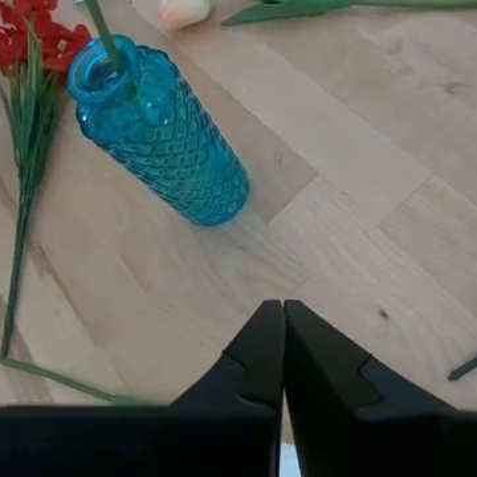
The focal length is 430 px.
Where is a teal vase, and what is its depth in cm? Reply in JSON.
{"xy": [143, 118], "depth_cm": 18.8}
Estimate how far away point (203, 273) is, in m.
0.286
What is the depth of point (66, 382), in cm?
29.1
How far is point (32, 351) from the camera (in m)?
0.308
